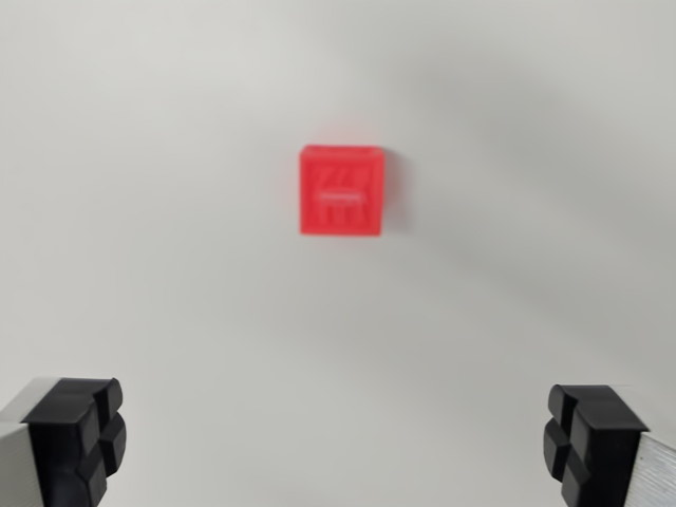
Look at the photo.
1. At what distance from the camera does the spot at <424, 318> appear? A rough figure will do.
0.43 metres
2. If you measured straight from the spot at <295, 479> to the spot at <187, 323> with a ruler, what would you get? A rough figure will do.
0.17 metres
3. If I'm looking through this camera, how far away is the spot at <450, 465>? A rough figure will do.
0.47 metres
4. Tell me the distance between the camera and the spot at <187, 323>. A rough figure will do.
0.43 metres
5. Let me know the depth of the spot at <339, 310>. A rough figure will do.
0.43 metres
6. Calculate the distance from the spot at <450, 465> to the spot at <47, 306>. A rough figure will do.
0.36 metres
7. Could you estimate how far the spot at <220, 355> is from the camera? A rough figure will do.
0.44 metres
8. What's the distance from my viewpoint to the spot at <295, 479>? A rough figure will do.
0.47 metres
